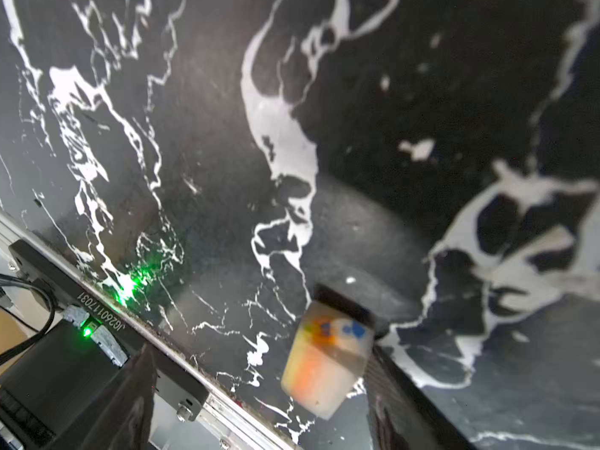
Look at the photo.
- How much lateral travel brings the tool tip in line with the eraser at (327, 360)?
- 1.9 cm right.
